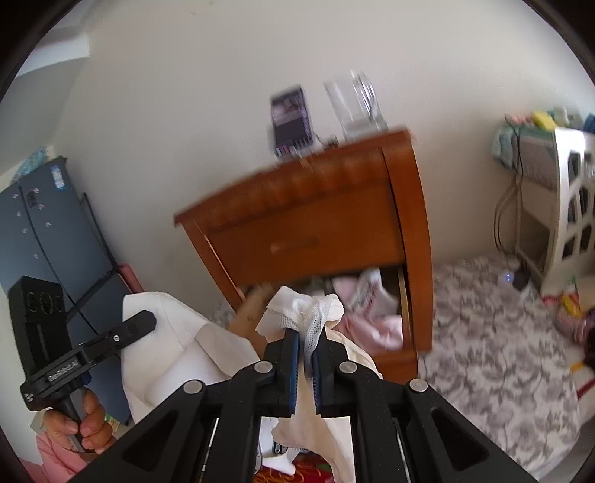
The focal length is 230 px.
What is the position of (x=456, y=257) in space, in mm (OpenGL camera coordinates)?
(560, 16, -687)

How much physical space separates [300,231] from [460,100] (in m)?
0.63

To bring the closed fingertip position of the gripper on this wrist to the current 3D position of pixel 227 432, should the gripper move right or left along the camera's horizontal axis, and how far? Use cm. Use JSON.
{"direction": "left", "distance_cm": 2.3}

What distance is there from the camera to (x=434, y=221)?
2.137 ft

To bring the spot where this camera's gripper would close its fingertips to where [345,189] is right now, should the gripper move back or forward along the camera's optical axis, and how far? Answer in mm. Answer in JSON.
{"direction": "forward", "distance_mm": 205}

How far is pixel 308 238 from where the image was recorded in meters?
0.40

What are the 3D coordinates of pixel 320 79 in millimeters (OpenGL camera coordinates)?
(59, 542, -516)

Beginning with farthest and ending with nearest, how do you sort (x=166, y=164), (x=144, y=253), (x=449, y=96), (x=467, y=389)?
(x=144, y=253) > (x=166, y=164) > (x=449, y=96) > (x=467, y=389)

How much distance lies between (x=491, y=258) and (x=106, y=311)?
2.05 metres

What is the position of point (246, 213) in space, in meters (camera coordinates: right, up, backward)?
(-0.100, 0.088, -0.404)

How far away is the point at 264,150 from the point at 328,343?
28.99 inches

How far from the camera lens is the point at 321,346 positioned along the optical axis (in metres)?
0.10

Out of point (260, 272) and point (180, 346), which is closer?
point (180, 346)

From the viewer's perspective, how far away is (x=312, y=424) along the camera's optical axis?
106 mm

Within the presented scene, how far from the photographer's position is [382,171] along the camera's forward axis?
0.982ft

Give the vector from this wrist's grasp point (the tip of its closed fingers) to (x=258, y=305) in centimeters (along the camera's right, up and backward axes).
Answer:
(-10.8, -7.6, -43.7)

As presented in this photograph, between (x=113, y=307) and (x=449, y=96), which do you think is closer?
(x=449, y=96)

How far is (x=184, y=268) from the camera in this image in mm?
1154

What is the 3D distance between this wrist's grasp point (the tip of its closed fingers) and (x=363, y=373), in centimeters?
5.6

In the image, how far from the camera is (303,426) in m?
0.11

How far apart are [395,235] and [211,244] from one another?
37.3 cm

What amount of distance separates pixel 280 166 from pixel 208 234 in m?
0.24

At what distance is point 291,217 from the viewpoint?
387 mm

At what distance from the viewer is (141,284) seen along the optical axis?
142.4 centimetres

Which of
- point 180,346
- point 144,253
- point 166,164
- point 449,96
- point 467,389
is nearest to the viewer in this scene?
point 180,346

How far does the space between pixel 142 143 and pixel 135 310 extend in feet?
3.43
